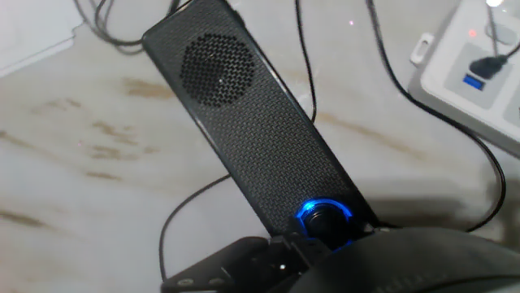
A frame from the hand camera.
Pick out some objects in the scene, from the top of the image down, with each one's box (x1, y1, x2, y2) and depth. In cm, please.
- white power strip: [409, 0, 520, 157], 23.9 cm
- black usb cable: [470, 5, 520, 80], 22.9 cm

